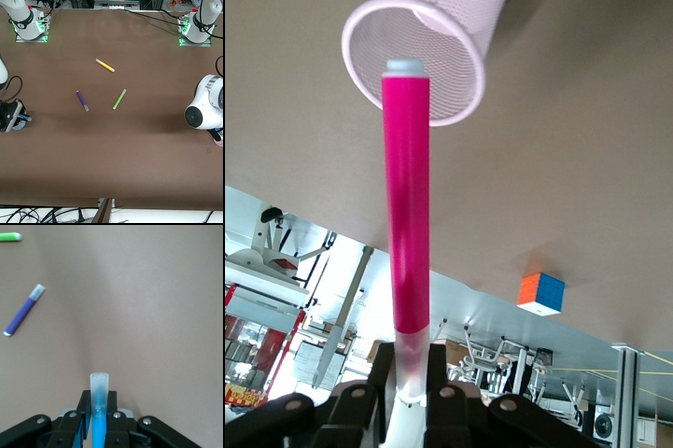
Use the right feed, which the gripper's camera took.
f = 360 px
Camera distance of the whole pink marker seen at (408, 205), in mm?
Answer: 118 mm
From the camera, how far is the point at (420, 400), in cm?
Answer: 14.9 cm
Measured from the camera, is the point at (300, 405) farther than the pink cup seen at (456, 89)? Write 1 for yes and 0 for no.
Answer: 0
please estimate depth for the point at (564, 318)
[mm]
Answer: 888 mm
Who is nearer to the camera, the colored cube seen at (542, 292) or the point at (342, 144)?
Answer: the point at (342, 144)
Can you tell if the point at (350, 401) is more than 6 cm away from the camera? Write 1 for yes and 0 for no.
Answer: 1
